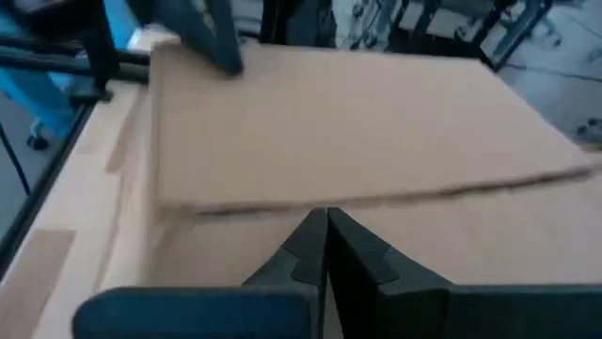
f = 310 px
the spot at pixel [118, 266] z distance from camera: 0.34 metres
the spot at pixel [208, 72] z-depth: 0.18 metres
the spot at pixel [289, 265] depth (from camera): 0.06 metres
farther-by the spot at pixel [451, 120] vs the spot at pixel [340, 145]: 0.03 metres
